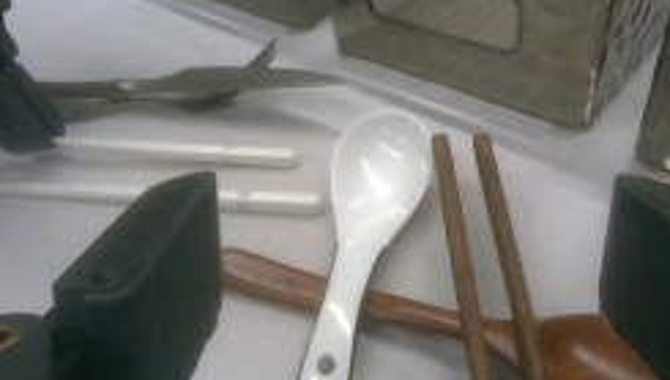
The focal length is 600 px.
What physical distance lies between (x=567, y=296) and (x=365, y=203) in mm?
81

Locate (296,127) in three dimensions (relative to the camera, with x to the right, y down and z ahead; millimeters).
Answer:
(-19, -31, 295)

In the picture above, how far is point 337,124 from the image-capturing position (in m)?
0.29

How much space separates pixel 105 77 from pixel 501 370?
285 millimetres

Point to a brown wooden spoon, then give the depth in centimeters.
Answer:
(600, 375), 16.3 centimeters

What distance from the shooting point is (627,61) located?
0.26 m

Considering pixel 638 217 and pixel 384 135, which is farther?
pixel 384 135

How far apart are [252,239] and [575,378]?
5.19 inches

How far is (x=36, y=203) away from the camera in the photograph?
28.0 centimetres

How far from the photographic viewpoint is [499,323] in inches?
7.26

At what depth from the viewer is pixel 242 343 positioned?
0.684 feet

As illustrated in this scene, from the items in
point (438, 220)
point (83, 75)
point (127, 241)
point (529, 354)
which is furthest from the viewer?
point (83, 75)

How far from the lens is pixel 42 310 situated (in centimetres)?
23.1

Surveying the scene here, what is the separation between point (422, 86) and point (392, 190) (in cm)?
9.2

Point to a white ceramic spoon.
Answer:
(359,252)

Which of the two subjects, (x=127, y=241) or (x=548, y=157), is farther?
(x=548, y=157)

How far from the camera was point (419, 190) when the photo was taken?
232 millimetres

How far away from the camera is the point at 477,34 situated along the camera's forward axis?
0.895ft

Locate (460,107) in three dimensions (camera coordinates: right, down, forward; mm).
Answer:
(62, -40, 287)
